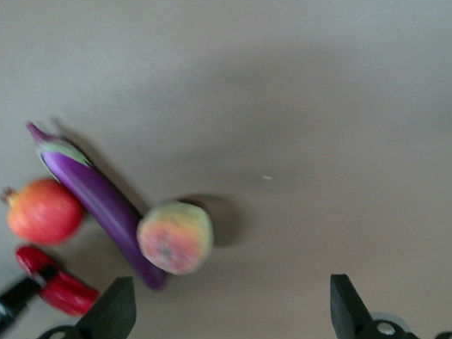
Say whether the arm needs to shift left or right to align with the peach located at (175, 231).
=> Left
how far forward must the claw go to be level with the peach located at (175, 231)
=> 7.0 inches
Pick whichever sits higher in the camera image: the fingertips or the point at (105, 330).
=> The fingertips
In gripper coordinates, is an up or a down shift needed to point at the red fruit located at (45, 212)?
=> Down
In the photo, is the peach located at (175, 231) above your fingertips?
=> Yes
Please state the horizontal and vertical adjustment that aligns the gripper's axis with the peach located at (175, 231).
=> Left by 2.7 inches and down by 1.4 inches
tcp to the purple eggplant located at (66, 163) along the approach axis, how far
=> 8.3 inches
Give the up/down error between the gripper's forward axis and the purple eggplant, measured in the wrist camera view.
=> Up by 1.3 inches
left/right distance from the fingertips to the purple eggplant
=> Left by 7.8 inches
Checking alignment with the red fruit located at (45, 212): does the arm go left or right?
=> Left
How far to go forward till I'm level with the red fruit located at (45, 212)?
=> 8.0 inches
